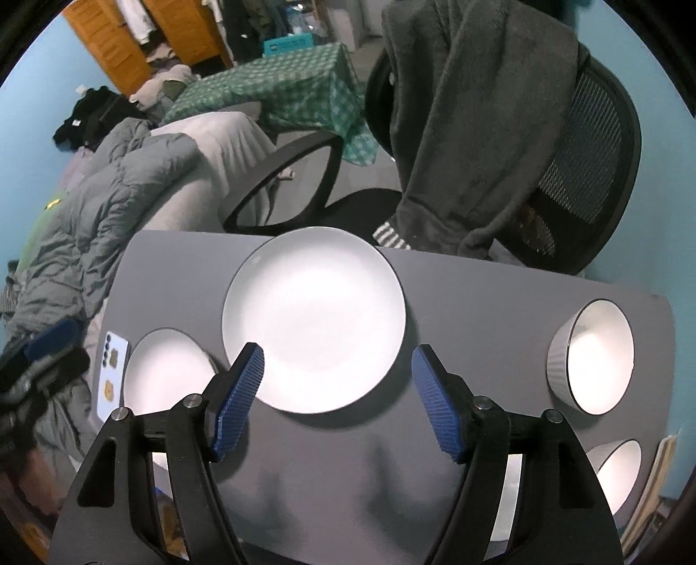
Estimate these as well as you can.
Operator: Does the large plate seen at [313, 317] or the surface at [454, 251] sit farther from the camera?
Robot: The farther one is the surface at [454, 251].
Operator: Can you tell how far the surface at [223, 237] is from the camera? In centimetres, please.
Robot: Around 32.2 centimetres.
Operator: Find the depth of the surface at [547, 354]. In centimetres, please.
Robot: Estimated at 20.9 centimetres.
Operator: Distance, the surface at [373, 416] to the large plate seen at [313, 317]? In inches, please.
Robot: Approximately 4.4 inches.
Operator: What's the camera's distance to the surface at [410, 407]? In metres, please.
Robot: 0.222 metres from the camera.
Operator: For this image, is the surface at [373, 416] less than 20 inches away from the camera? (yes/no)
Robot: yes
